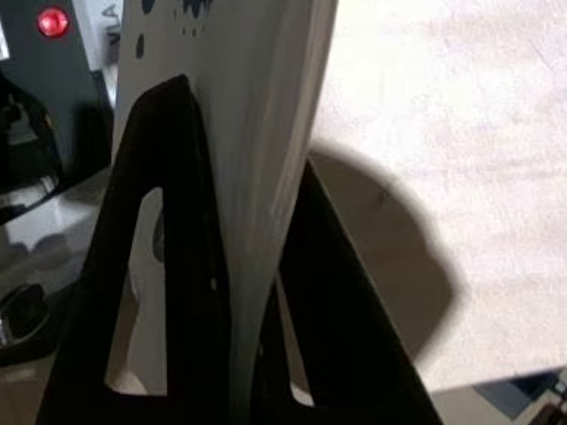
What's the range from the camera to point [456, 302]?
13.0 inches

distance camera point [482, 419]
51.1 inches

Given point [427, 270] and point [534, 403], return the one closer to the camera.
Point [427, 270]

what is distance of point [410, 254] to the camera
12.8 inches

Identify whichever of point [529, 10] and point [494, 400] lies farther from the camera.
Point [494, 400]

